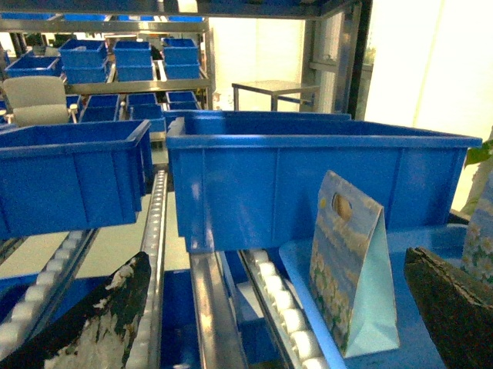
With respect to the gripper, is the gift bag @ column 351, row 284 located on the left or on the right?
The gift bag @ column 351, row 284? right.
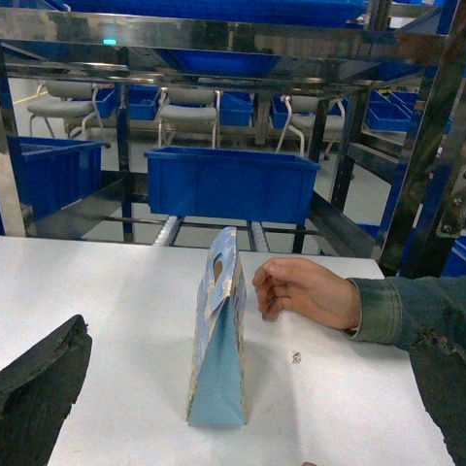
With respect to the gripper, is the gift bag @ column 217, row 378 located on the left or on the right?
The gift bag @ column 217, row 378? left.
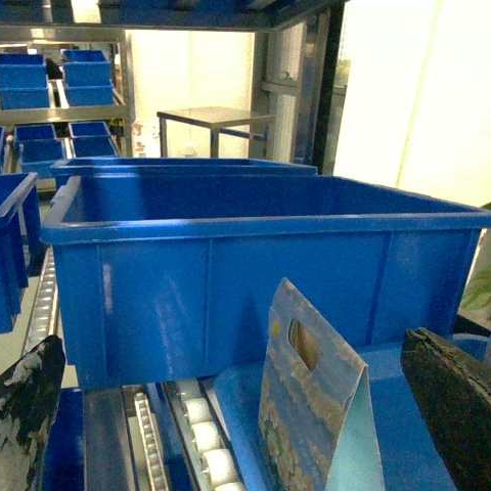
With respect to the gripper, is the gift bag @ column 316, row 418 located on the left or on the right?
The gift bag @ column 316, row 418? right.
